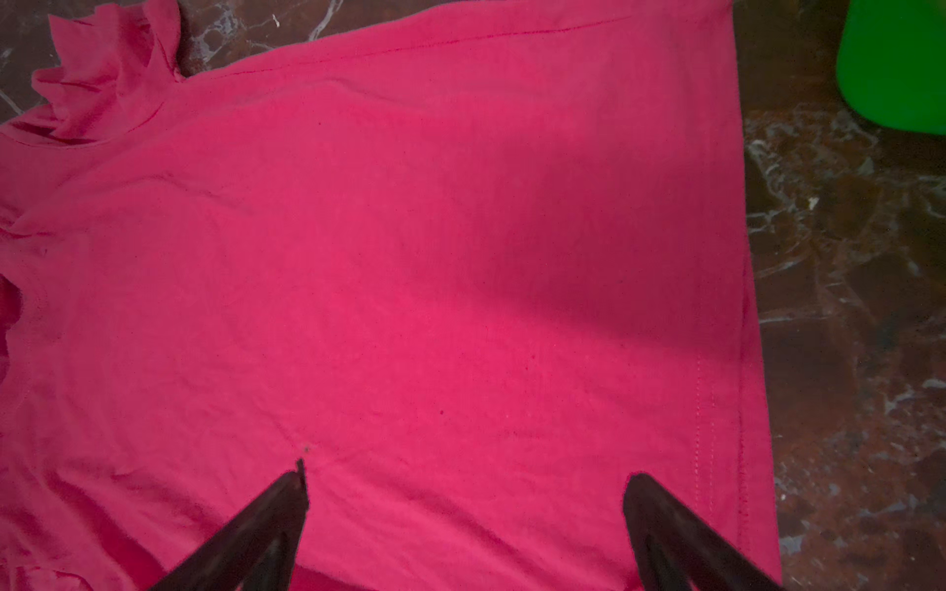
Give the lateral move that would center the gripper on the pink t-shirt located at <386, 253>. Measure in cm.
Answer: Left 4.8 cm.
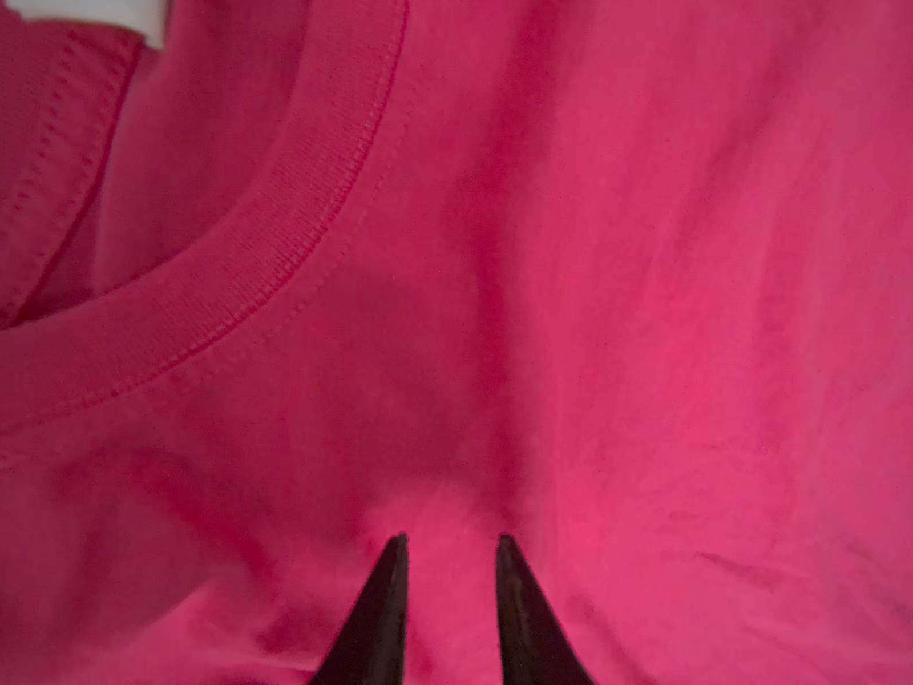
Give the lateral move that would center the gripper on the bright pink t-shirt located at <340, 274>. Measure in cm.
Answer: Left 2.6 cm.
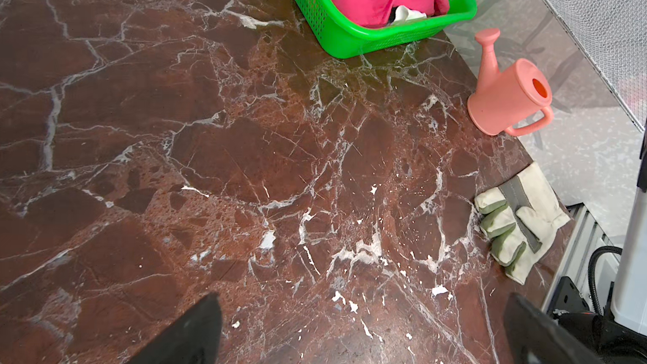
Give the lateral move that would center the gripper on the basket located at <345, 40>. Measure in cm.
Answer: Left 2.0 cm.
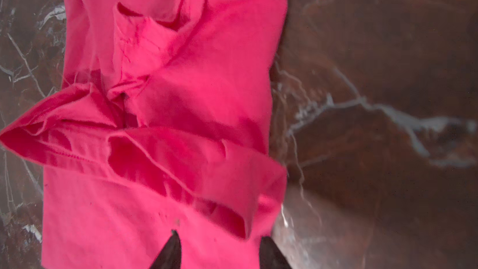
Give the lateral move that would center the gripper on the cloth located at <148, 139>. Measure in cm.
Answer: Left 4.3 cm.
